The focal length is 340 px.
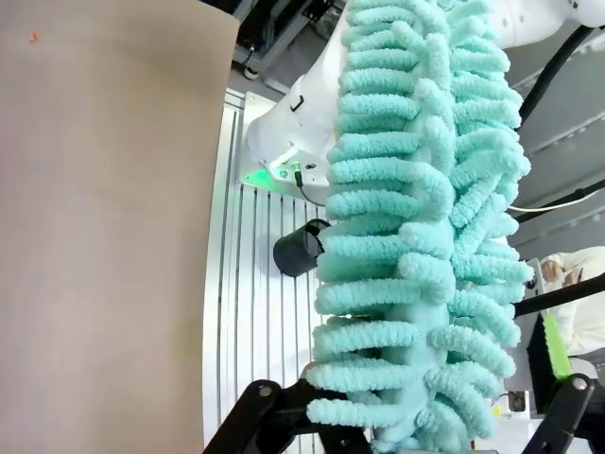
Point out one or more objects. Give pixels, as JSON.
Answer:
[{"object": "duster", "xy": [417, 237]}]

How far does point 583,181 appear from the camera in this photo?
5.671 ft

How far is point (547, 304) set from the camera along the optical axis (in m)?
0.30

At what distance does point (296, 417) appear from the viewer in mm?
87
